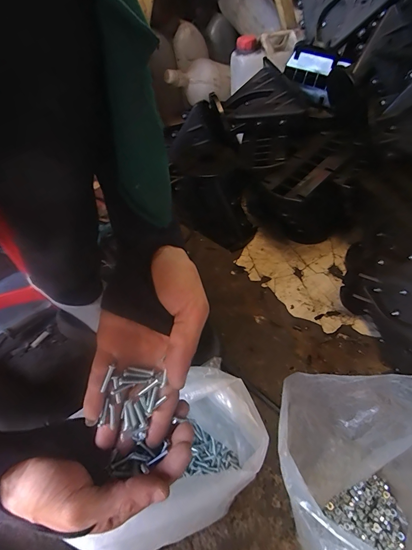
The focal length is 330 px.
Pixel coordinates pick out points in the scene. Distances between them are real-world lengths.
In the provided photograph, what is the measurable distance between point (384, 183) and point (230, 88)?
534 mm

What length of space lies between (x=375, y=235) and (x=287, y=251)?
16.9cm

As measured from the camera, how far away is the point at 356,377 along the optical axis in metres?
0.28

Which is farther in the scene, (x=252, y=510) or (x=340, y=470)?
(x=252, y=510)

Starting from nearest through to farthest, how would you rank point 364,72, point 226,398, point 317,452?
point 317,452 < point 226,398 < point 364,72

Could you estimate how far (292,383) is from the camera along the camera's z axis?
298 millimetres

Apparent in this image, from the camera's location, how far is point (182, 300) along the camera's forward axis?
255mm

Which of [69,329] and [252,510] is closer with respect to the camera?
[252,510]

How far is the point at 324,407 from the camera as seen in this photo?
31.3cm

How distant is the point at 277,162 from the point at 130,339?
0.45 metres

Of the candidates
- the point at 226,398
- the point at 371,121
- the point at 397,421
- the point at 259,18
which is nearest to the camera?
the point at 397,421

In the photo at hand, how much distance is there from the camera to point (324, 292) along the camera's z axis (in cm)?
59.7

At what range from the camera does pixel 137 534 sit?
0.29m

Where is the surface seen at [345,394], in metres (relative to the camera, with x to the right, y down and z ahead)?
(0.132, 0.112, 0.301)

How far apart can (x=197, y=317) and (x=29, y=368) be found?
1.415 ft

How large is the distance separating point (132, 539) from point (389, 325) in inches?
16.67

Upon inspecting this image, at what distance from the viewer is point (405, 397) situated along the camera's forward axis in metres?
0.28

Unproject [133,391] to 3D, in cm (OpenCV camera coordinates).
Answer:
(-5.7, 9.3, 27.1)

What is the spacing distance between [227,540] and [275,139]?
24.93 inches

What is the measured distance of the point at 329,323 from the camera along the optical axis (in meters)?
0.56

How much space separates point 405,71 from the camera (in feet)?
1.72

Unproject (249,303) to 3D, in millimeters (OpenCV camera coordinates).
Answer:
(81, 53, 604)
